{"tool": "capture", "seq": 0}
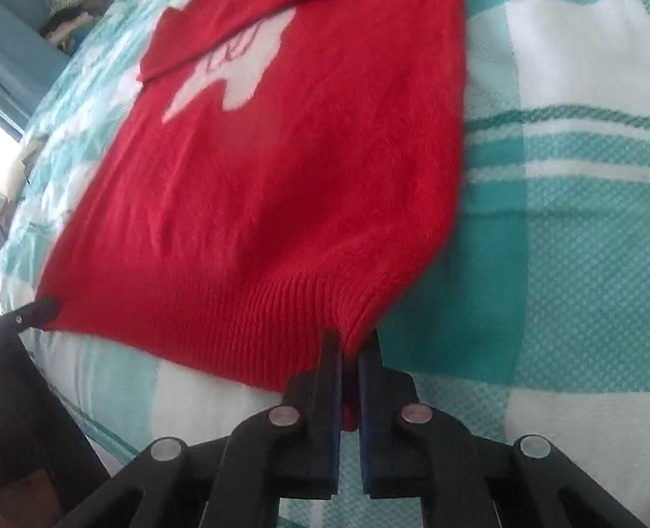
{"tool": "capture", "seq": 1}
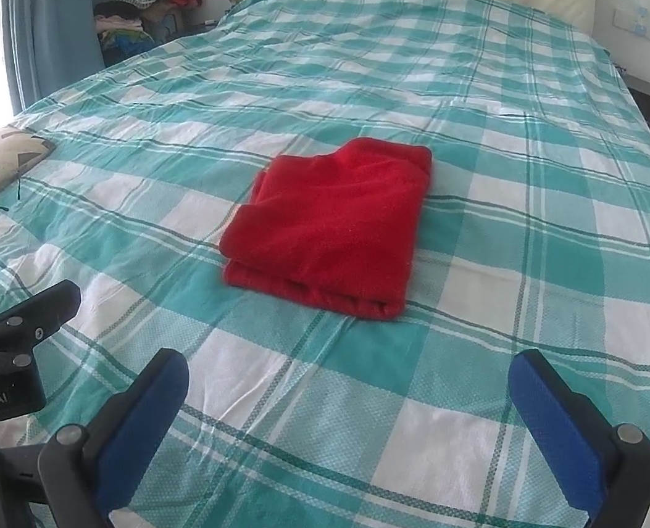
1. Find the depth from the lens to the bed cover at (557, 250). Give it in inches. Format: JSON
{"result_in": 14.7}
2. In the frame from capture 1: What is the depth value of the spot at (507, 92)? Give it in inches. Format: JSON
{"result_in": 30.7}
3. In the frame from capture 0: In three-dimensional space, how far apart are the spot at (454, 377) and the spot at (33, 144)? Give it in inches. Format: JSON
{"result_in": 42.3}
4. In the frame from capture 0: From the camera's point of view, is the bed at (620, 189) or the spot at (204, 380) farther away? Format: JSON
{"result": "spot at (204, 380)"}
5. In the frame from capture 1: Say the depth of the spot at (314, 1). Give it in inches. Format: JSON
{"result_in": 53.2}
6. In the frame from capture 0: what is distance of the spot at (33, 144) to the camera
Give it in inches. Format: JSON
{"result_in": 29.0}
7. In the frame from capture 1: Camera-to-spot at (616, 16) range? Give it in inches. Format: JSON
{"result_in": 43.2}
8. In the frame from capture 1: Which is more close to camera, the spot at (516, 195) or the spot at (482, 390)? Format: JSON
{"result": "spot at (482, 390)"}
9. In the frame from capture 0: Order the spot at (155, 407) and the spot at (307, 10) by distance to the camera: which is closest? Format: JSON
{"result": "spot at (155, 407)"}
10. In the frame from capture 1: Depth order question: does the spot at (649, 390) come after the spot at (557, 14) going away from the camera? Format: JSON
{"result": false}
